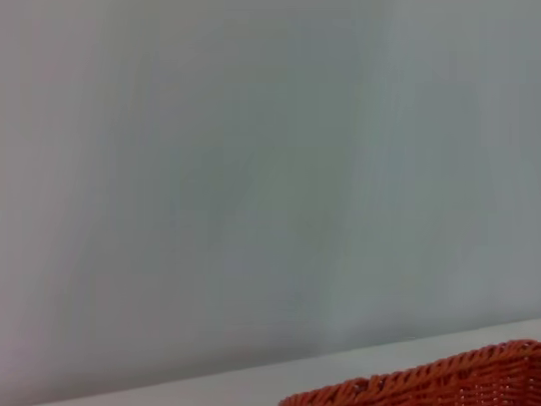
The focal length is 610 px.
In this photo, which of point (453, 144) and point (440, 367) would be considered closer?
point (440, 367)

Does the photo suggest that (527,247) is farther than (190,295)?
Yes

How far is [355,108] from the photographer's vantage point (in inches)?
20.81

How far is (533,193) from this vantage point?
71.8 cm

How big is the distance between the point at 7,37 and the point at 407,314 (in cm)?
48.1

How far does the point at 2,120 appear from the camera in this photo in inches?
15.00

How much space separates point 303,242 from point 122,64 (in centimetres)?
22.9

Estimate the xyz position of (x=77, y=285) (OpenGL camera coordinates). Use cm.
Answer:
(-13.8, -5.9, -44.2)

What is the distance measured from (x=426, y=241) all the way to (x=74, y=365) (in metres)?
0.368

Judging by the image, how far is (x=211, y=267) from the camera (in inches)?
19.67

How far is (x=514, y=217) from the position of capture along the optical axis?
71.4cm

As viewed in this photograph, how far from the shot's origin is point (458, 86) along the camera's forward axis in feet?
1.933

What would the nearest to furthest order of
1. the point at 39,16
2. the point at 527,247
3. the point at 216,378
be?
1. the point at 39,16
2. the point at 216,378
3. the point at 527,247

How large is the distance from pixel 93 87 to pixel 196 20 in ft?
0.280

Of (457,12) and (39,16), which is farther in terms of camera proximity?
(457,12)

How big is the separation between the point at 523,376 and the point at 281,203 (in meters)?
0.230

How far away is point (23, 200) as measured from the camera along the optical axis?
40.3 centimetres

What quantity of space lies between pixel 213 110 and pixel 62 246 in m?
0.145

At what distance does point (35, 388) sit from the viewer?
448 millimetres

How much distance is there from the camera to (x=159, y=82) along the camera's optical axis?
16.77 inches

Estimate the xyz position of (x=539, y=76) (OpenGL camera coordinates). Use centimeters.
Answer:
(28.8, 13.6, -65.2)

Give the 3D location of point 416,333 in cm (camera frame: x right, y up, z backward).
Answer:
(16.5, -14.7, -68.6)

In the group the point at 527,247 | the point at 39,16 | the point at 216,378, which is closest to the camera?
the point at 39,16
